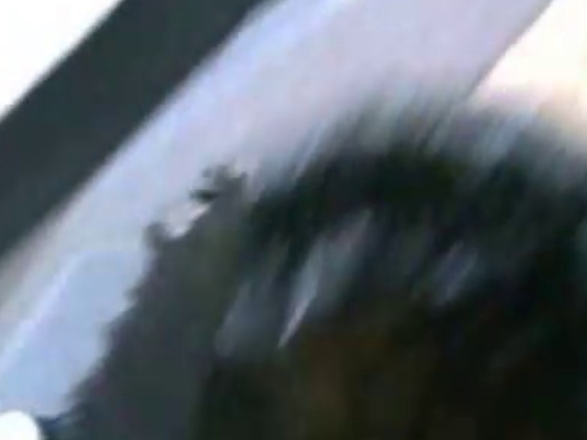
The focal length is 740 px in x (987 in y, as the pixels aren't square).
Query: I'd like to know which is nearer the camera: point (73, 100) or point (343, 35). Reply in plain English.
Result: Between point (73, 100) and point (343, 35), the one closer to the camera is point (73, 100).
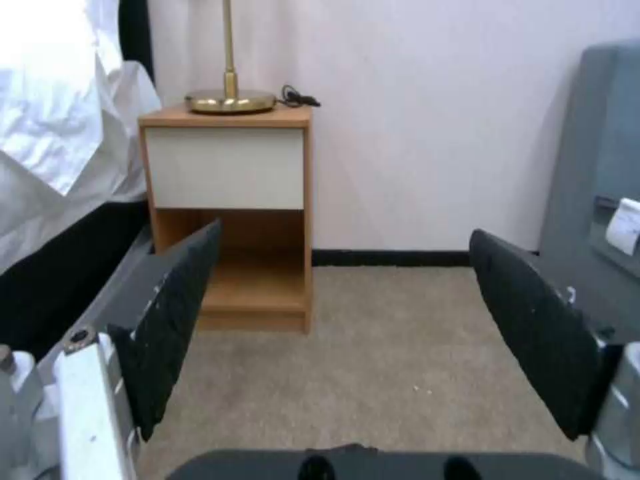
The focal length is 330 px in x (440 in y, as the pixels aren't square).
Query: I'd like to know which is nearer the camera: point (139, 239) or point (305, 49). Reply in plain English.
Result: Between point (139, 239) and point (305, 49), the one closer to the camera is point (139, 239).
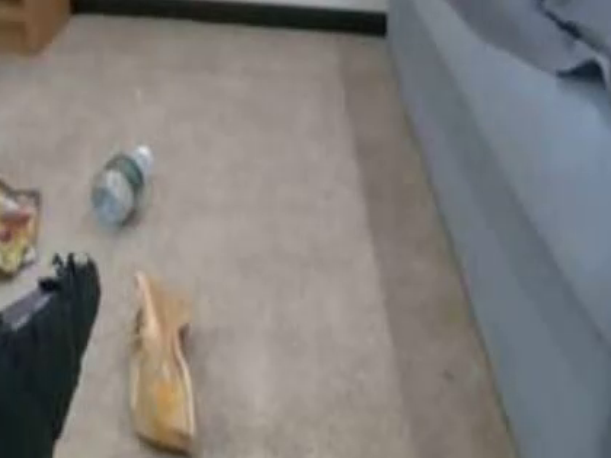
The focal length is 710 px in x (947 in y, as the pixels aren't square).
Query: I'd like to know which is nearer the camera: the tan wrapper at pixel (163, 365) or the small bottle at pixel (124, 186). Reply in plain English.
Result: Between the tan wrapper at pixel (163, 365) and the small bottle at pixel (124, 186), the one closer to the camera is the tan wrapper.
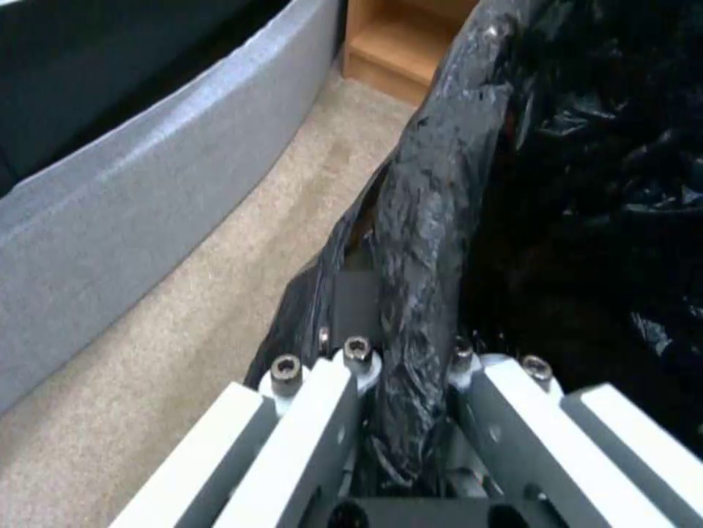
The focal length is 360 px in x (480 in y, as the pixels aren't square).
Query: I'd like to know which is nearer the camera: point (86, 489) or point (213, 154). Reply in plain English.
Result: Between point (86, 489) and point (213, 154), the one closer to the camera is point (86, 489).
